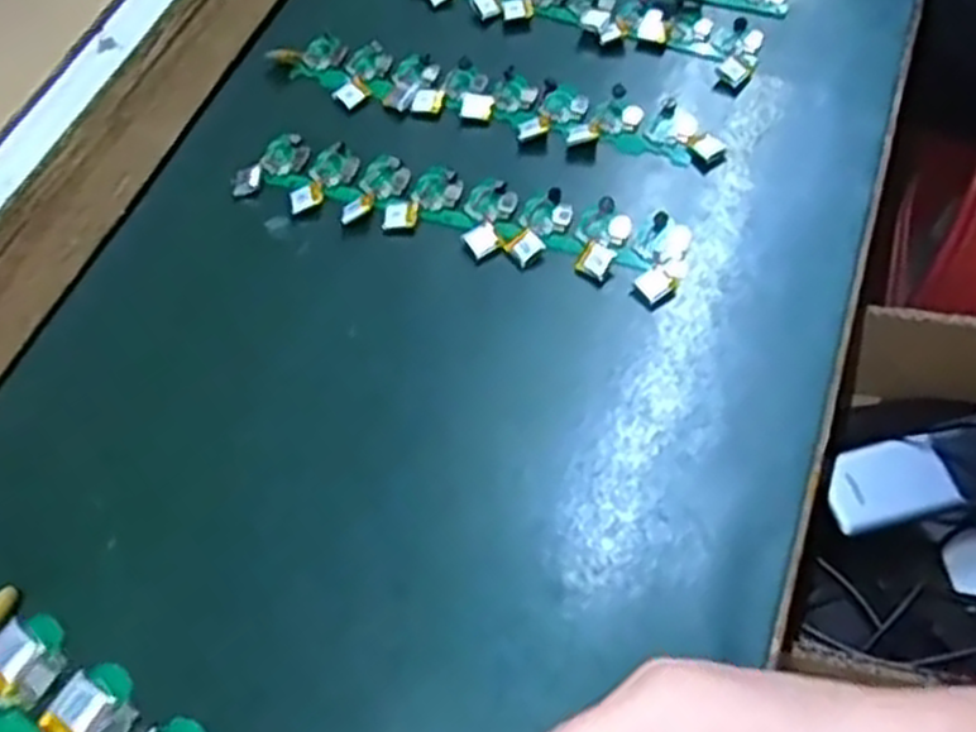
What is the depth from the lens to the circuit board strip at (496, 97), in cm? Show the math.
Edges: (264, 57), (724, 143)
True size across the view: about 24.8 cm
Size in the image = sqrt((724 - 264)^2 + (143 - 57)^2) = 468 px
Focal length: about 990 px
Distance from the camera = focal length * true size / size in the image = 990 * 24.8 / 468 = 52.5 cm
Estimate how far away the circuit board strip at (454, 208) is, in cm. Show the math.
Edges: (258, 159), (688, 266)
True size across the view: about 21.6 cm
Size in the image = sqrt((688 - 258)^2 + (266 - 159)^2) = 443 px
Distance from the camera = focal length * true size / size in the image = 990 * 21.6 / 443 = 48.3 cm
